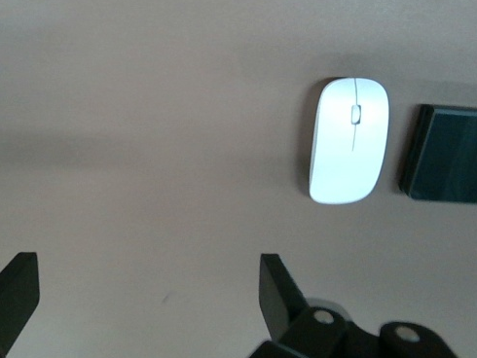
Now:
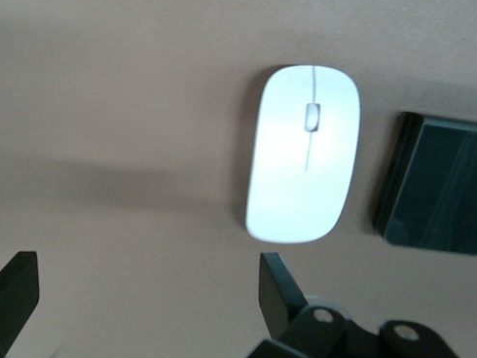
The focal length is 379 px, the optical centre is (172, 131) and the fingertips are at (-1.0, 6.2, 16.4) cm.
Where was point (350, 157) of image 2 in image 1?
[383, 141]
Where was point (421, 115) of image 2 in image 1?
[432, 106]
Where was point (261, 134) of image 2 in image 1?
[320, 128]
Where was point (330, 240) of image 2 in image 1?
[368, 200]
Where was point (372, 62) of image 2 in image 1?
[396, 71]
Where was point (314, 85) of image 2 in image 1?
[356, 92]
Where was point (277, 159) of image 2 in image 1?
[332, 145]
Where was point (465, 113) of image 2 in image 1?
[466, 102]
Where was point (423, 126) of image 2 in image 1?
[434, 115]
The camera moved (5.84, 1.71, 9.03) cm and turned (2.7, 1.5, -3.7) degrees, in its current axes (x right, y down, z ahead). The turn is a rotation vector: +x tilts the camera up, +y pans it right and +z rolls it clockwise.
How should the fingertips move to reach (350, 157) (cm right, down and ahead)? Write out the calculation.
In image 1: (383, 141)
Lens distortion: small, but the parallax is too slight for a reliable depth
Estimated depth ~ 20.6 cm
Right of the camera = (x - centre x) * depth / focal length = (350 - 172) * 20.6 / 379 = 9.7 cm
Down from the camera = (y - centre y) * depth / focal length = (157 - 131) * 20.6 / 379 = 1.4 cm
Offset = (right, down, depth) - fingertips = (9.7, 1.4, 20.6) - (-1.0, 6.2, 16.4) = (10.7, -4.8, 4.2) cm
Between the fingers? no
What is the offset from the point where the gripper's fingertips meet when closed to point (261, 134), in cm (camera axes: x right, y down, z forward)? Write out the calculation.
In image 1: (320, 128)
Lens distortion: small
Without the rotation = (320, 128) rotated by (-2.7, -1.5, 3.7) degrees = (308, 155)
Shift in x = 308 - 261 = 47 px
Pixels from centre = 308 - 172 = 136 px
Depth = (focal length * move right - pixels from centre * move ahead) / shift = (379 * 5.84 - 136 * 9.03) / 47 = (2213.36 - 1228.08) / 47 = 985.28 / 47 = 21.0 cm
Right of the camera = (x - centre x) * depth / focal length = (261 - 172) * 21.0 / 379 = 4.9 cm
Down from the camera = (y - centre y) * depth / focal length = (134 - 131) * 21.0 / 379 = 0.2 cm
Offset = (right, down, depth) - fingertips = (4.9, 0.2, 21.0) - (-1.0, 6.2, 16.4) = (5.9, -6.0, 4.6) cm
Between the fingers? no
